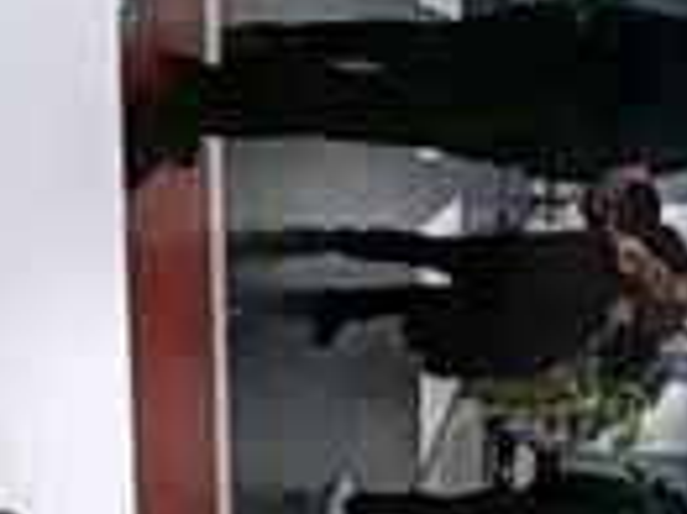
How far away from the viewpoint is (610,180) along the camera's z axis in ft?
8.40

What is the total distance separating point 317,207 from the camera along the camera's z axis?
445.0 centimetres

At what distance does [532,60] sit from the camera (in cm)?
264.1

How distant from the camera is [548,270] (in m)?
3.67

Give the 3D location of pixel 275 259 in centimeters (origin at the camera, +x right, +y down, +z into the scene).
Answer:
(-21.5, 0.7, 386.2)

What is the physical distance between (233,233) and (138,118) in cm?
79.6

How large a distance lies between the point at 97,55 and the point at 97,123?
3.4 centimetres

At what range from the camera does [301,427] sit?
4.25 m

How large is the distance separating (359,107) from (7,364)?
2307 mm

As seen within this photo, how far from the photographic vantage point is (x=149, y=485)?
2.83 m

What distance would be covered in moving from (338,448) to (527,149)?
8.071ft

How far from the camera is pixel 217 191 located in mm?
3285

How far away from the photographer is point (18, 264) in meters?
0.51

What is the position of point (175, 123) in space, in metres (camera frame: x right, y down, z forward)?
(-0.409, -0.336, 2.898)

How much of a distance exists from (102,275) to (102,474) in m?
0.10

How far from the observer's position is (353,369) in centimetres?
511.9

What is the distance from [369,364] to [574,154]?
117.48 inches

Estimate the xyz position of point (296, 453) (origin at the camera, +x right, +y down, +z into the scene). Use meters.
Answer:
(-0.155, 0.703, 4.140)
